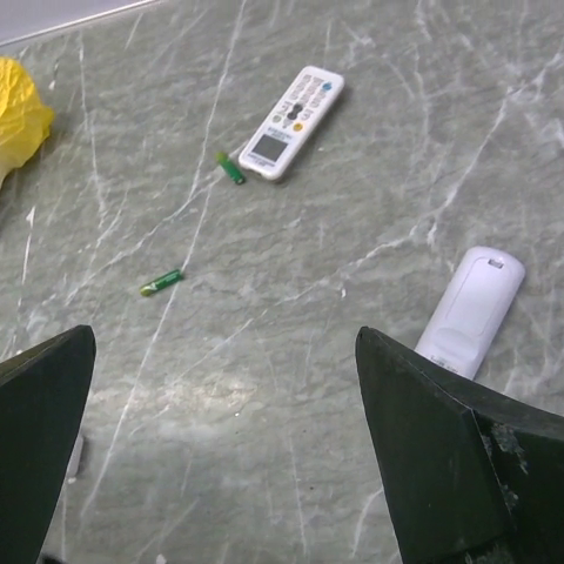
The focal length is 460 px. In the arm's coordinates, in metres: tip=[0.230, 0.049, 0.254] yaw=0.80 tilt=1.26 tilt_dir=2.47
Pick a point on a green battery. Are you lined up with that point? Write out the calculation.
Green battery: pixel (168, 279)
Going straight down, the gripper lands at: (323, 410)
Offset right in the picture ≈ -0.140 m
Offset up in the picture ≈ 0.125 m
Picture right, in the arm's axes = (cos(yaw), sin(yaw)) = (cos(0.80), sin(0.80)) = (0.697, 0.717)
Picture up, in the arm's axes = (-sin(yaw), cos(yaw)) = (-0.717, 0.697)
Move = offset right · picture right + offset up · picture up = -0.140 · (0.697, 0.717) + 0.125 · (-0.717, 0.697) = (-0.187, -0.013) m
Target = tip + move = (0.230, 0.049) + (-0.187, -0.013) = (0.043, 0.036) m
Length of the move = √((-0.187)² + (-0.013)²) = 0.187 m
Lined up (within 0.02 m)? 0.187 ≥ 0.02, so no
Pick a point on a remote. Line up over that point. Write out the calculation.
Remote: pixel (294, 118)
Going straight down, the gripper lands at: (323, 410)
Offset right in the picture ≈ -0.009 m
Offset up in the picture ≈ 0.277 m
Picture right, in the arm's axes = (cos(yaw), sin(yaw)) = (cos(0.80), sin(0.80)) = (0.697, 0.717)
Picture up, in the arm's axes = (-sin(yaw), cos(yaw)) = (-0.717, 0.697)
Move = offset right · picture right + offset up · picture up = -0.009 · (0.697, 0.717) + 0.277 · (-0.717, 0.697) = (-0.205, 0.187) m
Target = tip + move = (0.230, 0.049) + (-0.205, 0.187) = (0.025, 0.236) m
Length of the move = √((-0.205)² + 0.187²) = 0.277 m
Lined up already (within 0.02 m)? 0.277 ≥ 0.02, so no
